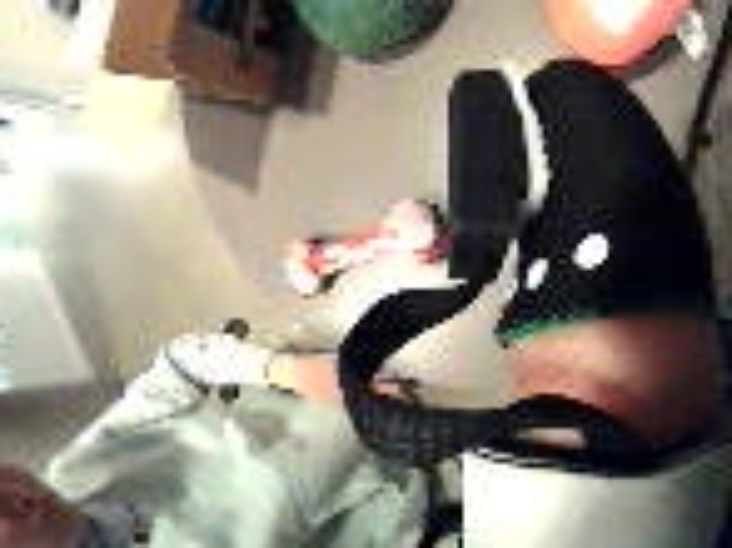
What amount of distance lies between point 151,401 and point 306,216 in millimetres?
429

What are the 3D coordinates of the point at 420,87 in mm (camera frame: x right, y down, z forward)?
(61, -183, 360)

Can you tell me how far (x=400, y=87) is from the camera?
37.0cm

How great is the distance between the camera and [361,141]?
0.404 metres

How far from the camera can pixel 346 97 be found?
0.403 meters

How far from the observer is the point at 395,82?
37.3 cm

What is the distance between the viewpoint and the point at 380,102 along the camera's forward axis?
0.384m

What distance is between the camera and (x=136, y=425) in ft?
1.838

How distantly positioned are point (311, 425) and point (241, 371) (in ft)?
0.433

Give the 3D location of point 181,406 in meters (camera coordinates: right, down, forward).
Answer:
(-0.287, 0.237, 0.611)

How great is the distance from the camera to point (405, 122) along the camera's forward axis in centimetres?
37.5

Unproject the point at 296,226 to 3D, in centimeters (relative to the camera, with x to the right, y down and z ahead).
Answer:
(-8.3, -5.5, 46.4)

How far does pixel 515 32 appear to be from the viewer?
304 mm

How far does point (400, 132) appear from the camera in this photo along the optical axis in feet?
1.249
